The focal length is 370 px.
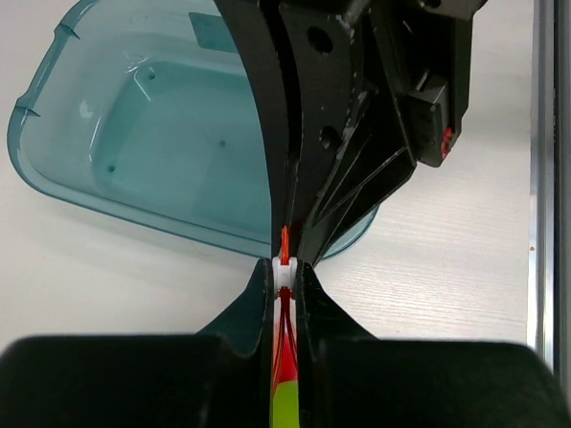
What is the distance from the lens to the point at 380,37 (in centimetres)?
9.9

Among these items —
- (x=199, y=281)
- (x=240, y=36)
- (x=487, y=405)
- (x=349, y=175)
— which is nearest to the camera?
(x=487, y=405)

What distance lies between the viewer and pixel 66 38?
1.309 ft

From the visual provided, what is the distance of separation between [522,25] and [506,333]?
1.226ft

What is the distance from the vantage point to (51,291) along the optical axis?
40.5cm

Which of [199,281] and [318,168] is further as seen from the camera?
[199,281]

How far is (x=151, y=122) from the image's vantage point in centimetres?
45.4

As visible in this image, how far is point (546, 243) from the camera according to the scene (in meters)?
0.386

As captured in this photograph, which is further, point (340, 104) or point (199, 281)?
point (199, 281)

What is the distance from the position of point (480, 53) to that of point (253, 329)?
496 millimetres

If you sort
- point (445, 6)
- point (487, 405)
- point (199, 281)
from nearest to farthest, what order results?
point (487, 405)
point (445, 6)
point (199, 281)

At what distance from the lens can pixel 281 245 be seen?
6.20 inches

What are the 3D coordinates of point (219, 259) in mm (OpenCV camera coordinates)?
(-70, 49, 403)

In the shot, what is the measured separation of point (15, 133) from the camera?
0.365 meters

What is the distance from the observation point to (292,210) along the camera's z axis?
0.147 metres

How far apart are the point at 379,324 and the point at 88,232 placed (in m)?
0.333

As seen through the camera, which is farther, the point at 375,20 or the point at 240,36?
the point at 240,36

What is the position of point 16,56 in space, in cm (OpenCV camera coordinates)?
(-34.7, -20.3, 49.2)

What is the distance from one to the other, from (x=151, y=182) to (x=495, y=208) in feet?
1.261

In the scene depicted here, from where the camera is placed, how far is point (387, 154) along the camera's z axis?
0.149 m

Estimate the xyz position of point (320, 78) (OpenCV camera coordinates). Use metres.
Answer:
(0.010, -0.039, 0.107)

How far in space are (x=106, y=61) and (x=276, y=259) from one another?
0.414 meters

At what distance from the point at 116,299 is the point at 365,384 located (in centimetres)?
41.2
